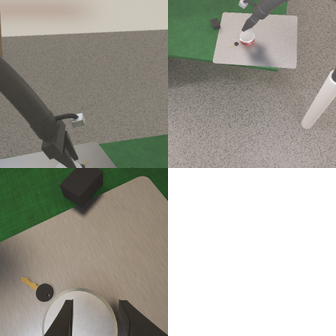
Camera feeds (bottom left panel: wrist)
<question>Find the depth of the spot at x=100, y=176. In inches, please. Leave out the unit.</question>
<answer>9.2</answer>
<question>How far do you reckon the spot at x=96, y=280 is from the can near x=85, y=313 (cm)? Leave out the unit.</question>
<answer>5.4</answer>
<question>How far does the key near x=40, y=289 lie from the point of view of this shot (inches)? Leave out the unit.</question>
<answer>8.3</answer>
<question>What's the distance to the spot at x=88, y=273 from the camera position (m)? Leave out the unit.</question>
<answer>0.214</answer>
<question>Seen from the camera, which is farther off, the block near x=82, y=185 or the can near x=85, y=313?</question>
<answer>block</answer>
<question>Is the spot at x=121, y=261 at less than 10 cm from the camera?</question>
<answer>no</answer>
